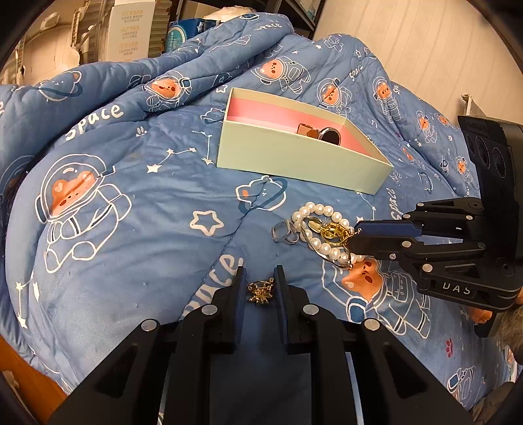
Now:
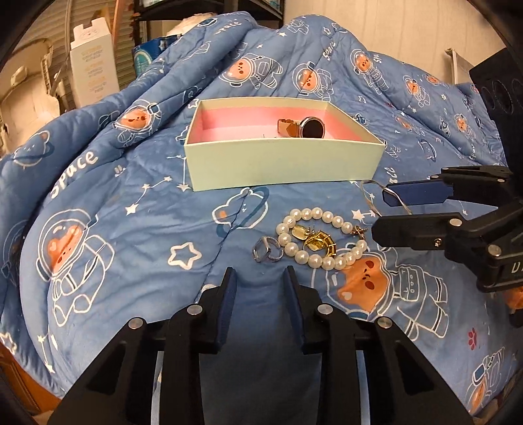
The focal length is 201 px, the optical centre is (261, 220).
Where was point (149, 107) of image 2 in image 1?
[182, 80]
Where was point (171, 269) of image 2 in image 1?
[192, 233]
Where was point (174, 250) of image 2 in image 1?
[197, 215]
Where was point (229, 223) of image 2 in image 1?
[250, 202]
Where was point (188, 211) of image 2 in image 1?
[212, 183]
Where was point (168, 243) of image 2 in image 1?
[190, 207]
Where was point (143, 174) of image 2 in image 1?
[168, 140]
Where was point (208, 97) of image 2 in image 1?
[238, 86]
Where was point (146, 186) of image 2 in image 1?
[170, 151]
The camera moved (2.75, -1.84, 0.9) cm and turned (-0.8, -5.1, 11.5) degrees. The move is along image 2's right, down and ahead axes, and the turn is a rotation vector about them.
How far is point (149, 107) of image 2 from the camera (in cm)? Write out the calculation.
Same point in image 1: (182, 80)
Lens distortion: too large to triangulate
Estimated depth ≈ 22.4 cm
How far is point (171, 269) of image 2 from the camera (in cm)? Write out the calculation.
Same point in image 1: (192, 233)
Lens distortion: too large to triangulate
Estimated depth ≈ 11.8 cm
